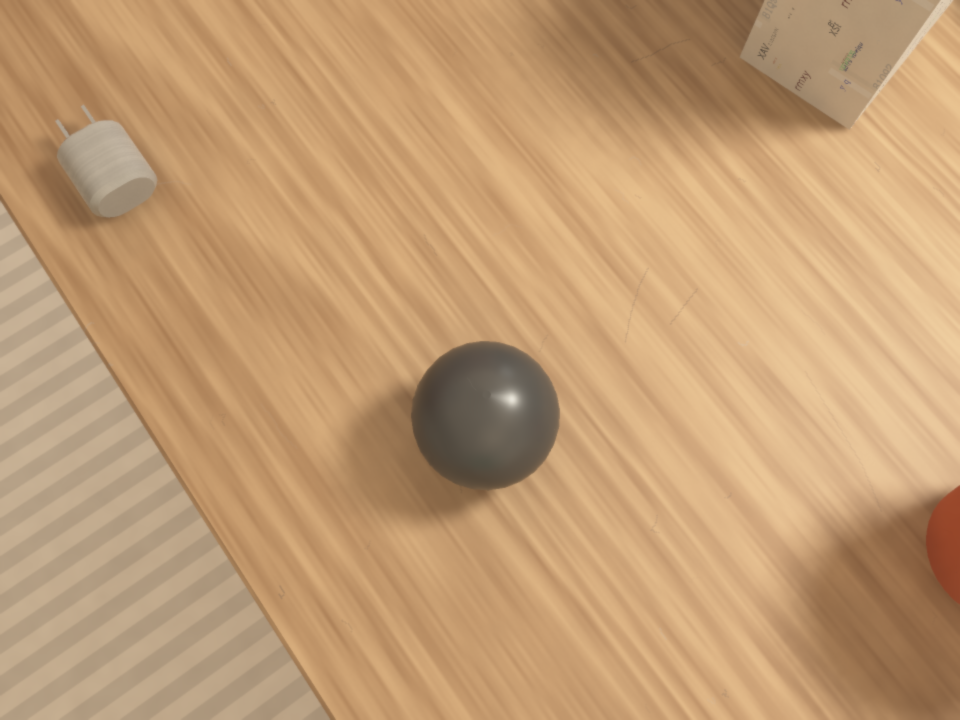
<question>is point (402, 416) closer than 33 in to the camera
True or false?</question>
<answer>true</answer>
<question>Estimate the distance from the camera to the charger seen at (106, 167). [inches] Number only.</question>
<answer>15.5</answer>
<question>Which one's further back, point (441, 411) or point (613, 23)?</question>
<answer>point (613, 23)</answer>
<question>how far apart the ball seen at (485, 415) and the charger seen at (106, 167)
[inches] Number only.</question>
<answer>7.9</answer>
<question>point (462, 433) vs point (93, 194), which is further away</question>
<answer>point (93, 194)</answer>
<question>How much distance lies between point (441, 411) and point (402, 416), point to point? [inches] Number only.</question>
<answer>2.2</answer>
